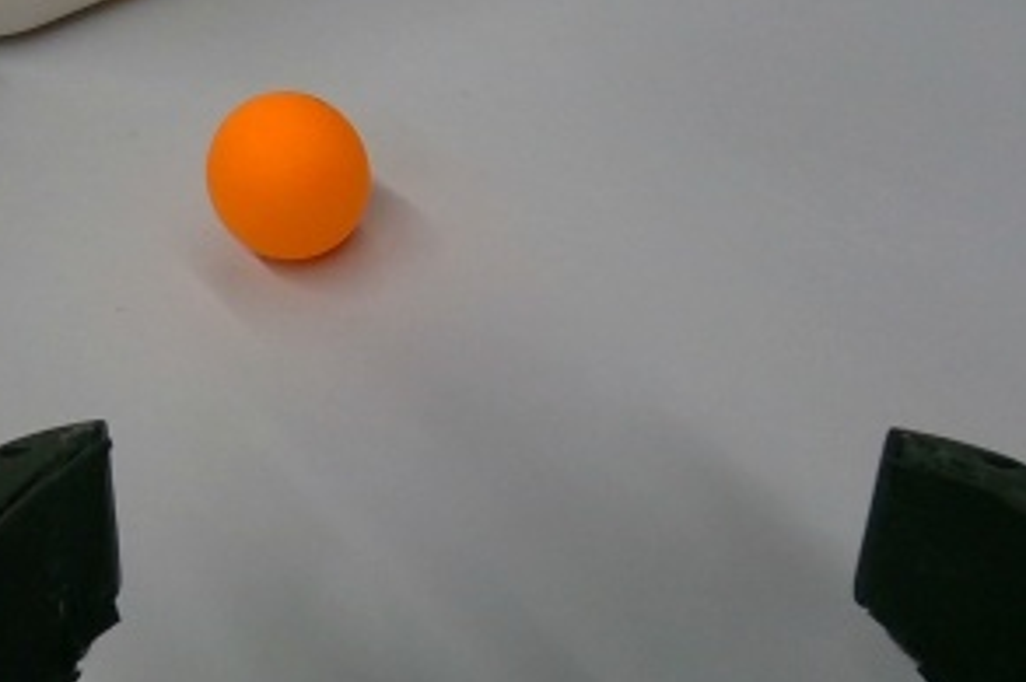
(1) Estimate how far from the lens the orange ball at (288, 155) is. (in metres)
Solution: Approximately 0.174 metres
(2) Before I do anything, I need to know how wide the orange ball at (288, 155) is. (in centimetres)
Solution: Approximately 3.8 centimetres
